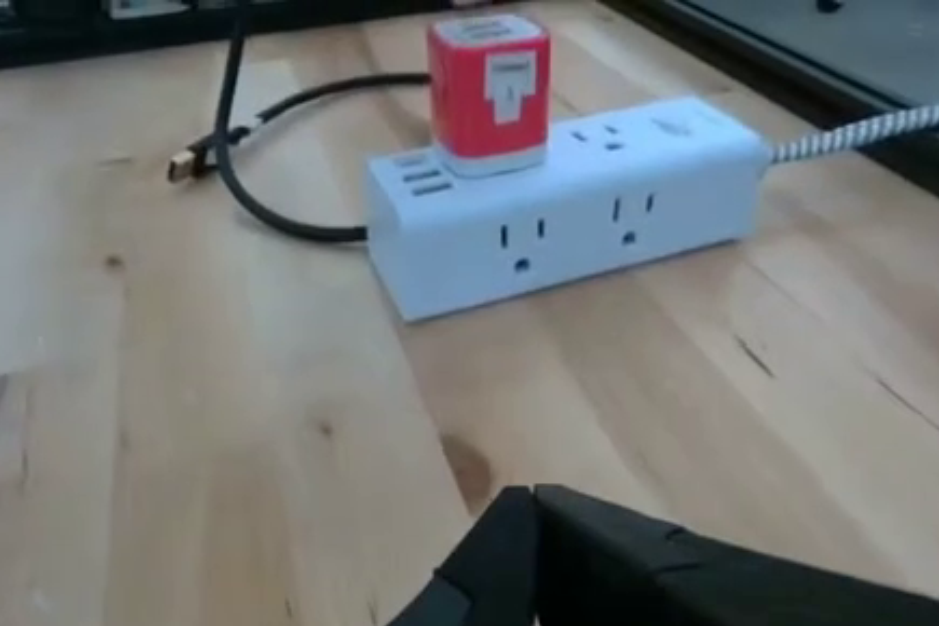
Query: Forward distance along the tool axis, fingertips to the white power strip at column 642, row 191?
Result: 14.1 centimetres.
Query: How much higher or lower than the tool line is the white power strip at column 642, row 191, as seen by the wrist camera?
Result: Up: 3.7 centimetres.
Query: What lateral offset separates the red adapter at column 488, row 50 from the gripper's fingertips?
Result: Left: 0.3 centimetres.
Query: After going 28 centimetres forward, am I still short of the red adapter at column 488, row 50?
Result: No.
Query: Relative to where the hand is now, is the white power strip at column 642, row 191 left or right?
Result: Right.
